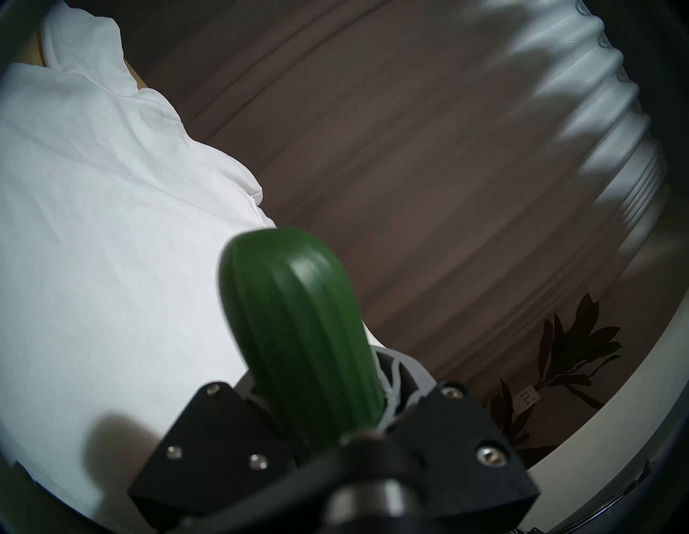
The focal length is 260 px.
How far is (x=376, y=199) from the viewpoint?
1.035m

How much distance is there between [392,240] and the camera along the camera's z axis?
1082 mm

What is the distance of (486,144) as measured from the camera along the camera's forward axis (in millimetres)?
1012

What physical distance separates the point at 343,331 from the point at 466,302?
124.3cm

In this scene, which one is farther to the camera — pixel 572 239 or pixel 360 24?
pixel 572 239

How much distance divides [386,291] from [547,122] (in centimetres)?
107.1

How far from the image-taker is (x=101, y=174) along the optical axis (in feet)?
0.457

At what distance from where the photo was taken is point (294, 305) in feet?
0.212

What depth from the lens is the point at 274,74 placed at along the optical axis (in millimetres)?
851

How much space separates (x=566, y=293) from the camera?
121.4 centimetres

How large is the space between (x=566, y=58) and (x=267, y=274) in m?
1.750

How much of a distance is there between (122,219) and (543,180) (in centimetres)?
144.3

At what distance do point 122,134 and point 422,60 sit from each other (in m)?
1.107

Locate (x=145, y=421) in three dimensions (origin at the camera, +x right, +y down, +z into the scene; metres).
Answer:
(-0.075, 0.060, 0.086)

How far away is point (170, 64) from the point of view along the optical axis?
0.789 m

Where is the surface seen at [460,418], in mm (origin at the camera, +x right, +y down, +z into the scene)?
(33, 42, 67)

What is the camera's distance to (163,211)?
0.181m

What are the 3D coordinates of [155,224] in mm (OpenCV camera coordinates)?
(-126, -28, 166)

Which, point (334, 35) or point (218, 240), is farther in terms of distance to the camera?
point (334, 35)

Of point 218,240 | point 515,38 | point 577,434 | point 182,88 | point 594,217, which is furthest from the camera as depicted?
point 594,217

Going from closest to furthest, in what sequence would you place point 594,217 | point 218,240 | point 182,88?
1. point 218,240
2. point 182,88
3. point 594,217

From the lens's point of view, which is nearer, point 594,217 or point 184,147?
point 184,147

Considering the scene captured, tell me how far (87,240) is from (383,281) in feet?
3.489
